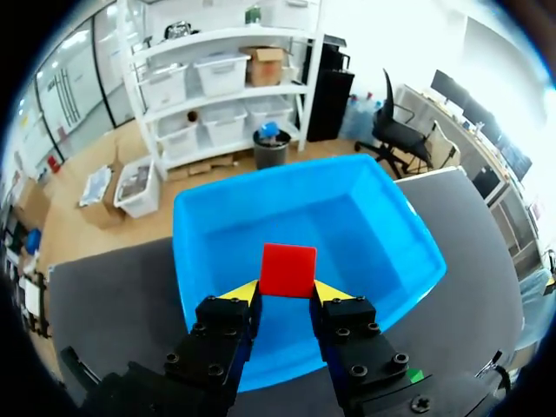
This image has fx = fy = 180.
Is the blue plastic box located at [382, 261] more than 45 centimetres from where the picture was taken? No.
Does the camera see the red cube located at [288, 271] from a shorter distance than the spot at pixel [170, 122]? Yes.
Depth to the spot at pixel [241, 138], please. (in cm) 118.6 centimetres.
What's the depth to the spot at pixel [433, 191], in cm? 30.3 centimetres.
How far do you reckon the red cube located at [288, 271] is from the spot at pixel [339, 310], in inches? 1.8 inches.
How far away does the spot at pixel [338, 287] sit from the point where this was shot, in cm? 18.4 centimetres.
